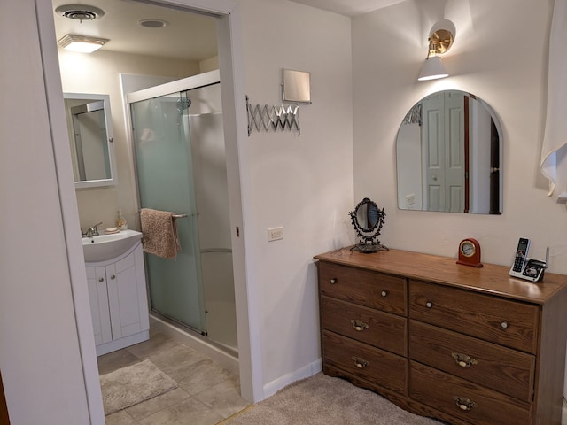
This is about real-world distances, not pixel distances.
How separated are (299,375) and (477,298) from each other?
1297 millimetres

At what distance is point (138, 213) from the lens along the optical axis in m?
3.75

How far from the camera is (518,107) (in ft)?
7.23

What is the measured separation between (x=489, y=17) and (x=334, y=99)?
3.28 ft

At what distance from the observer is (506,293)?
1.91 m

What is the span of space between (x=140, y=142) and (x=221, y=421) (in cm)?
235

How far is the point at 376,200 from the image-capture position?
293 centimetres

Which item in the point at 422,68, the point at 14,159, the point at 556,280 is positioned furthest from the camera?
the point at 422,68

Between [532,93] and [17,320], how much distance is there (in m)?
2.57

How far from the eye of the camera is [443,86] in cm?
249

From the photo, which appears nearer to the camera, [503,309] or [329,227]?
[503,309]

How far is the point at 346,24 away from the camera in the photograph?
9.41 ft

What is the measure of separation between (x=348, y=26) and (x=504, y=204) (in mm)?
1541

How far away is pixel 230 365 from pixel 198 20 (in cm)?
235

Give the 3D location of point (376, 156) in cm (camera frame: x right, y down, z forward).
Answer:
(63, -38, 289)

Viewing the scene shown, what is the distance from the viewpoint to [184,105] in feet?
10.4

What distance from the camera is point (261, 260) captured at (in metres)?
2.54

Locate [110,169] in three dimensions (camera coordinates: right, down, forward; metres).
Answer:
(-1.43, -0.36, 3.53)

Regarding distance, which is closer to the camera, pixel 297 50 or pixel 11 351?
pixel 11 351

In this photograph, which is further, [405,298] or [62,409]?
[405,298]

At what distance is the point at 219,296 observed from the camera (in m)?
3.18

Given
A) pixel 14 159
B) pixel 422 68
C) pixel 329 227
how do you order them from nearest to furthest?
pixel 14 159 < pixel 422 68 < pixel 329 227

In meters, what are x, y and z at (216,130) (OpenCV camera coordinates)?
(-0.47, -0.57, 2.99)
